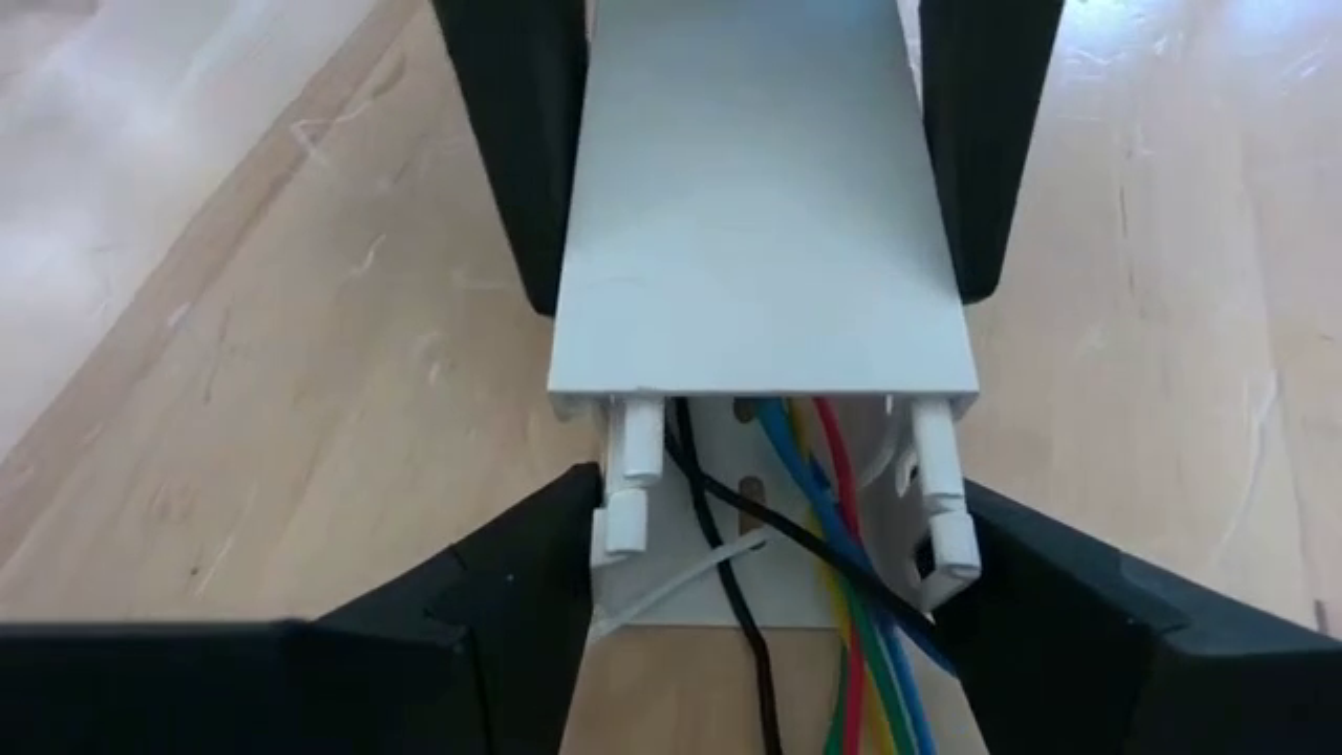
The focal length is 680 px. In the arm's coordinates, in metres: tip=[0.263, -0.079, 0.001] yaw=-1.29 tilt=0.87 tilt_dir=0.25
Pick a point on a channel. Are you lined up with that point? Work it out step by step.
Channel: pixel (755, 200)
Spot straight below the gripper: (739, 503)
Error right in the image ≈ 0.000 m
Error up in the image ≈ 0.028 m
Image right, in the arm's axes = (cos(yaw), sin(yaw)) = (cos(-1.29), sin(-1.29)) = (0.277, -0.961)
Image up, in the arm's axes = (-sin(yaw), cos(yaw)) = (0.961, 0.277)
Move = error right × image right + error up × image up = 0.000 × (0.277, -0.961) + 0.028 × (0.961, 0.277) = (0.027, 0.008) m
Goal = tip + move = (0.263, -0.079) + (0.027, 0.008) = (0.290, -0.071) m
Length of the move = √(0.027² + 0.008²) = 0.028 m
Lined up (within 0.02 m)? 0.028 ≥ 0.02, so no
